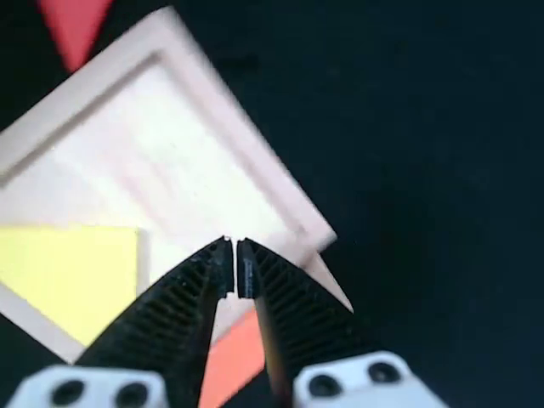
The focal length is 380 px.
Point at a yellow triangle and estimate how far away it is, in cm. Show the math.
Location: (71, 275)
Endpoints: (69, 228), (69, 335)
Size in the image = 335 - 228 = 107 px
Real size ≈ 4.5 cm
Distance from the camera = focal length * real size / size in the image = 380 * 4.5 / 107 = 16.0 cm
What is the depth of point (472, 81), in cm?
18.6
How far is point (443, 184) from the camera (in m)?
0.193
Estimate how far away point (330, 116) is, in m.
0.172
